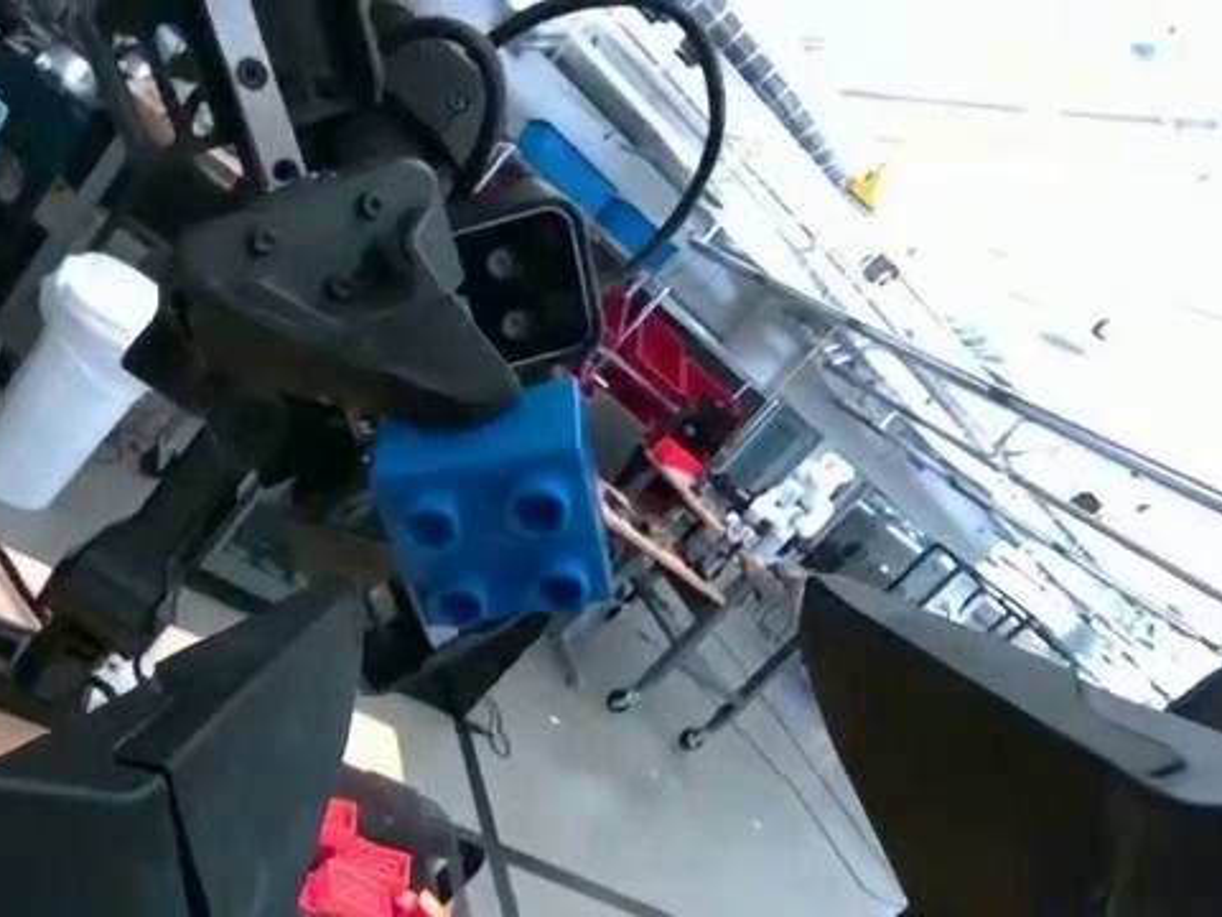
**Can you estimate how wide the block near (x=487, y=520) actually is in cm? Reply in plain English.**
For the block near (x=487, y=520), the width is 3.3 centimeters.

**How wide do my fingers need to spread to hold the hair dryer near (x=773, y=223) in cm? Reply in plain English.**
I can't spot any hair dryer.

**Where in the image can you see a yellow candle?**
I can't spot any yellow candle.

